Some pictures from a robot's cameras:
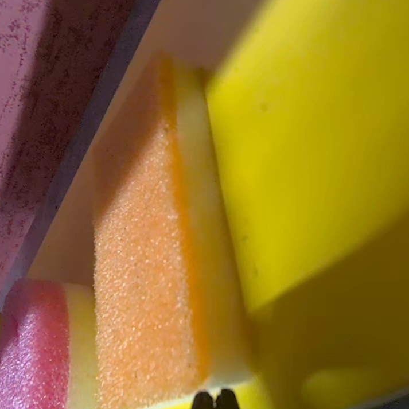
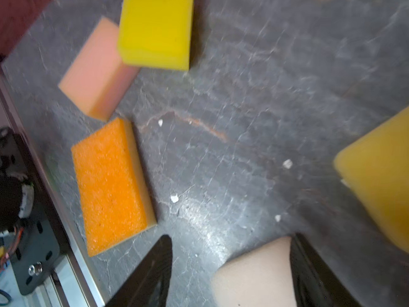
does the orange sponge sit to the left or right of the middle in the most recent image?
left
